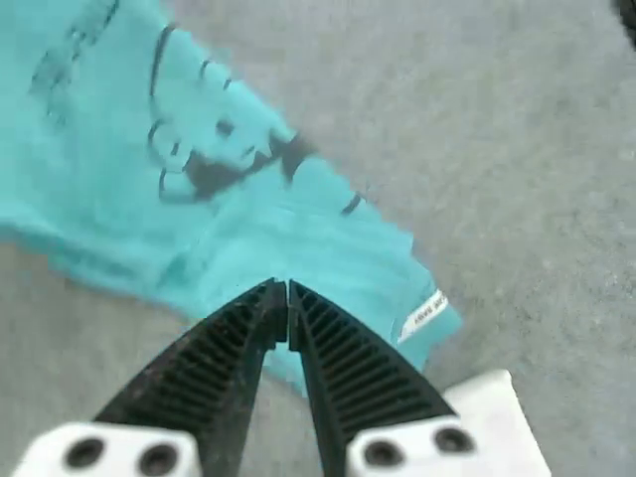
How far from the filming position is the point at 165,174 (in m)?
0.25

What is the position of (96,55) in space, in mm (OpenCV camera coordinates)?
(-118, -94, 231)

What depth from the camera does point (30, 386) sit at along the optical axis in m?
0.24

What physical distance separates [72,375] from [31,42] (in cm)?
17.4

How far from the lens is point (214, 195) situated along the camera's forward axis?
25.2 centimetres

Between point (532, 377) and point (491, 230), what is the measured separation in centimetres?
10.6

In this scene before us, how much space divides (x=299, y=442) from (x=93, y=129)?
214 millimetres

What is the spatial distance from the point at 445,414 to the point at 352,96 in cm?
21.6

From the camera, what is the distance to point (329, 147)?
265 millimetres

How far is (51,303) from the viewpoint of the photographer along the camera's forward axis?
240 millimetres

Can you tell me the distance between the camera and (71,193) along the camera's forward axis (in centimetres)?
23.8

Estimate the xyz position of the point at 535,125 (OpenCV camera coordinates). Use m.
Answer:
(0.135, -0.073, 0.290)

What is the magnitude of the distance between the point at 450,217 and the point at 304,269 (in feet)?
0.32

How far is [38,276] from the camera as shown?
237 mm

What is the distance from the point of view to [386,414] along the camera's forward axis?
8.5 centimetres

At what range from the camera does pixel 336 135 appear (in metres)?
0.27

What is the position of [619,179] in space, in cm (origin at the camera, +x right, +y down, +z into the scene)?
(20.1, -4.1, 30.8)

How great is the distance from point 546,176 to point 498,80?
2.74 inches
